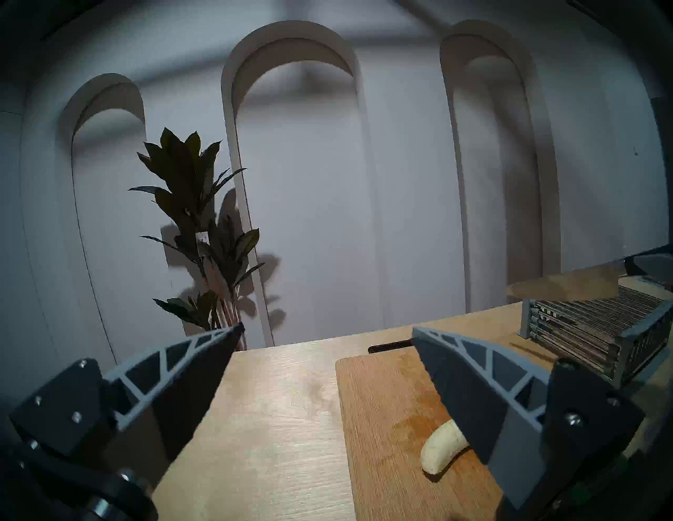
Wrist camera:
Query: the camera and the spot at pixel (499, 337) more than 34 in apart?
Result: no
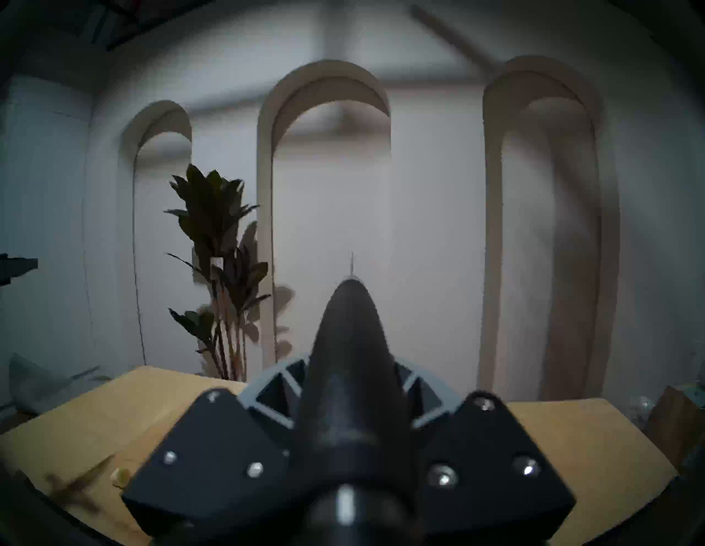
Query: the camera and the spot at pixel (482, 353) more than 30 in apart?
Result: yes
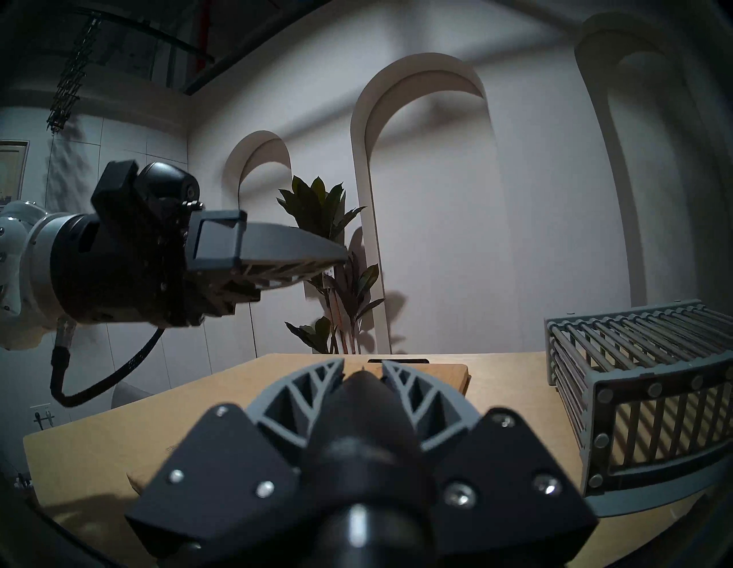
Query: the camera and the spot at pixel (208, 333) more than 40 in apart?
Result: yes
